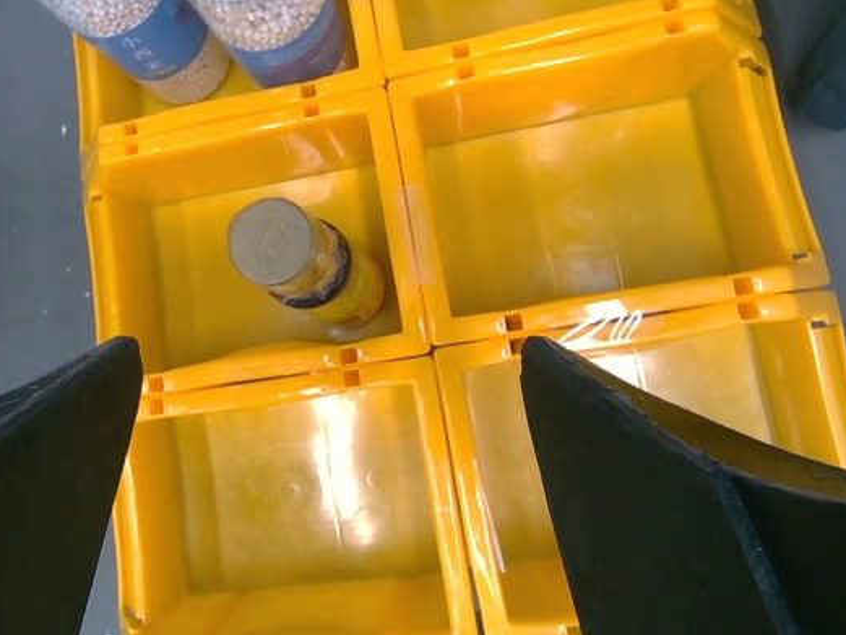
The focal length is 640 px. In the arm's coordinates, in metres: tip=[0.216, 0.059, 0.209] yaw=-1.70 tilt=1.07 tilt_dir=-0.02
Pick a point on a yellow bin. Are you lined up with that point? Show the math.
Yellow bin: at (286, 517)
Going straight down, the gripper lands at: (389, 364)
Error right in the picture ~ -0.064 m
Error up in the picture ~ -0.079 m
Picture right, in the arm's axes = (cos(yaw), sin(yaw)) = (cos(-1.70), sin(-1.70)) = (-0.129, -0.992)
Picture up, in the arm's axes = (-sin(yaw), cos(yaw)) = (0.992, -0.129)
Move = error right * picture right + error up * picture up = -0.064 * (-0.129, -0.992) + (-0.079) * (0.992, -0.129) = (-0.070, 0.074) m
Target = tip + move = (0.216, 0.059) + (-0.070, 0.074) = (0.146, 0.133) m
Distance to move = sqrt((-0.070)**2 + 0.074**2) = 0.102 m
Lined up (within 0.02 m)? 0.102 >= 0.02, so no
